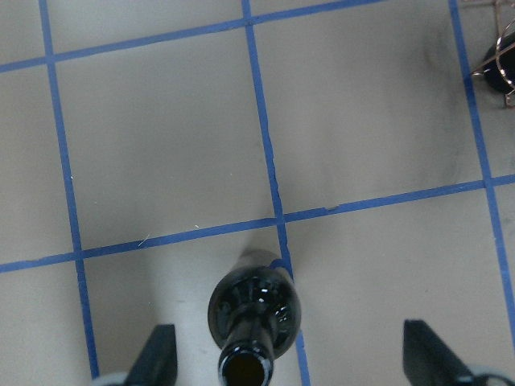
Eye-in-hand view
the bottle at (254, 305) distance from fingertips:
10.4 cm
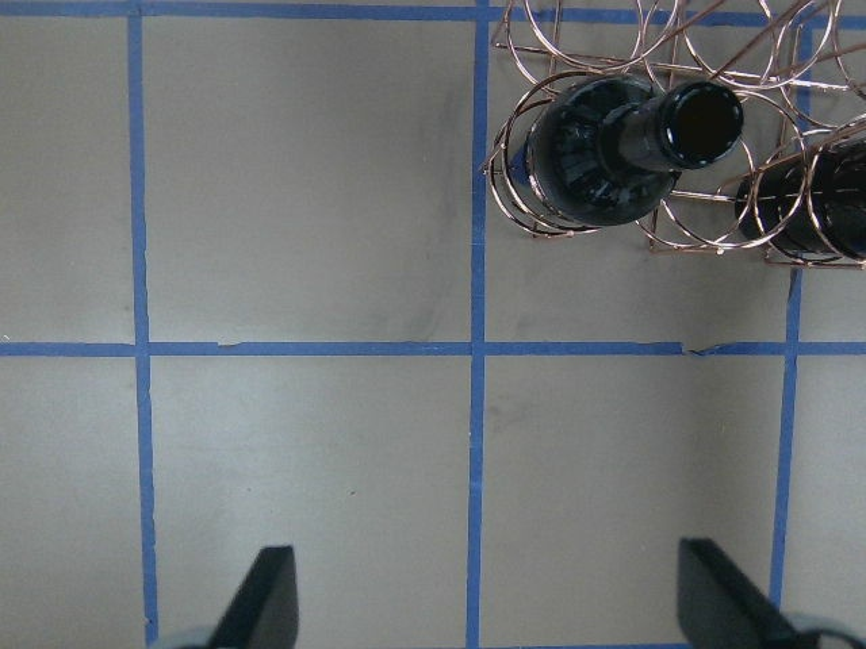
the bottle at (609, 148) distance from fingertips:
17.5 cm
